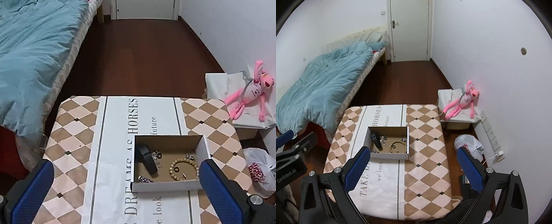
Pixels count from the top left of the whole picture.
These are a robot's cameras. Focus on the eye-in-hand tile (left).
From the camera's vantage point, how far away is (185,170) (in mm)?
451

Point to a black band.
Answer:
(147, 158)

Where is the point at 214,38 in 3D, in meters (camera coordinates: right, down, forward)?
(0.705, -0.665, 1.511)

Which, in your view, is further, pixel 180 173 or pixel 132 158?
pixel 180 173

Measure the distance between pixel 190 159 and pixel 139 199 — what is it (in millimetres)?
173

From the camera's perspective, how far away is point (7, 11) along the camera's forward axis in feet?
4.163

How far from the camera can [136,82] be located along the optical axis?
139.7 cm

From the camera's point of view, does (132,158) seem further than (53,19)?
No

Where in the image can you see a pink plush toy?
[250, 92]

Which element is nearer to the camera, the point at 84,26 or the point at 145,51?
the point at 84,26

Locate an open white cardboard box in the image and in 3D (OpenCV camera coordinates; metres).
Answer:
(202, 150), at (0.162, 0.096, 0.441)

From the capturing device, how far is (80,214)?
0.363 m

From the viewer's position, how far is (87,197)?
39.5 centimetres

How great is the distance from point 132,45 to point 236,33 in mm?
1039

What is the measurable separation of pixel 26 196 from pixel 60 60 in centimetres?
72.1

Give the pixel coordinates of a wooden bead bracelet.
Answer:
[182,167]

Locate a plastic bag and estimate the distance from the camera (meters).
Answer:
(261, 171), 0.703 meters

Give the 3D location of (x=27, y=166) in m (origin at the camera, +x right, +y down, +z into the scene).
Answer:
(-0.388, 0.197, 0.556)

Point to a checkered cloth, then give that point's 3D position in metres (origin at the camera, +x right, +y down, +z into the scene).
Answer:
(75,144), at (-0.171, 0.090, 0.492)

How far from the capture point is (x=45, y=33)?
73.1 cm

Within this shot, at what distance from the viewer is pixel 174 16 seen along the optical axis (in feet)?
7.770

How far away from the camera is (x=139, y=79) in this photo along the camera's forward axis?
1431 mm

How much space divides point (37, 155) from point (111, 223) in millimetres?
348
